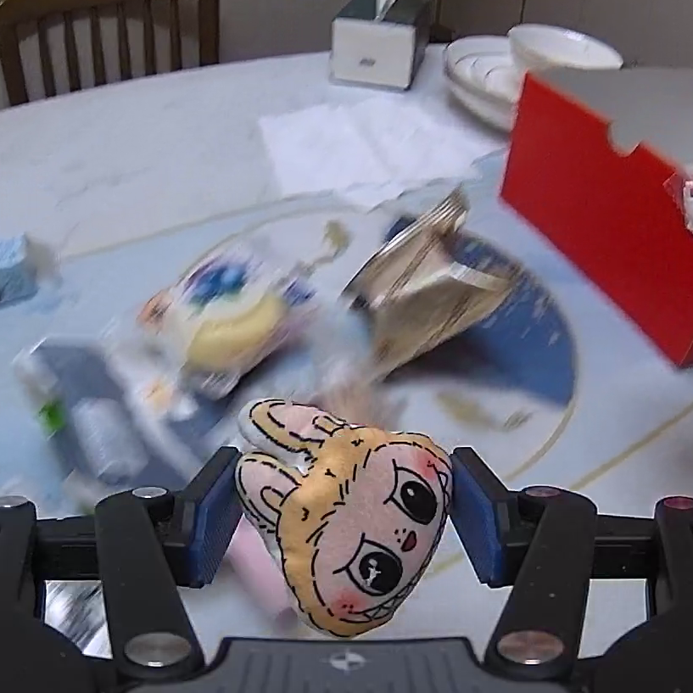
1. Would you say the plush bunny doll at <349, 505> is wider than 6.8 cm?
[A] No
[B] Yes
A
